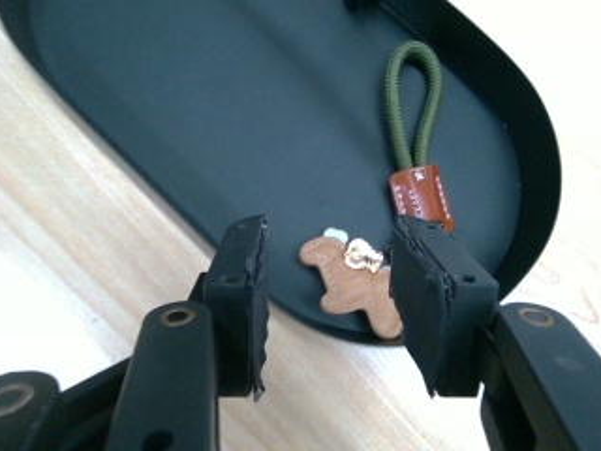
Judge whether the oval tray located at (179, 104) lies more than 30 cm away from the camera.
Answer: nope
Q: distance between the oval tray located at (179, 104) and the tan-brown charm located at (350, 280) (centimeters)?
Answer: My estimate is 12.4 cm.
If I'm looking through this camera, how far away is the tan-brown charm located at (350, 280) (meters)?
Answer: It's roughly 0.190 m from the lens.
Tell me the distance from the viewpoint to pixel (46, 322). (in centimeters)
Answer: It's roughly 19.2 cm from the lens.
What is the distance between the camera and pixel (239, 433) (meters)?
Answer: Roughly 0.186 m.
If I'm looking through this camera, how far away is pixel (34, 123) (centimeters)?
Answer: It's 20.7 cm away.
